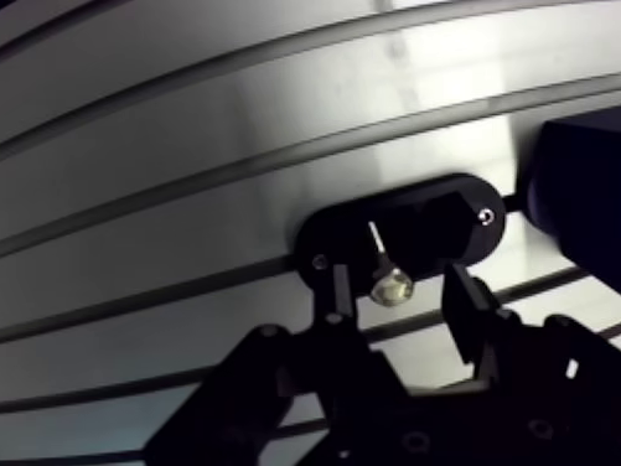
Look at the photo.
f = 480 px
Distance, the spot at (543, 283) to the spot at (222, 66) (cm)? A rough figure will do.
Approx. 20 centimetres.

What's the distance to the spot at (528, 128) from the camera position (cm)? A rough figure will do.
Approx. 22 centimetres.

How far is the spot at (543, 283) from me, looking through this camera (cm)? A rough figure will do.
Approx. 24 centimetres.

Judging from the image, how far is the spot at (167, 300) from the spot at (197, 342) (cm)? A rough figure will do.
Approx. 3 centimetres.

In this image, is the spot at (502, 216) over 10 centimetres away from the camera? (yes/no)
Yes.

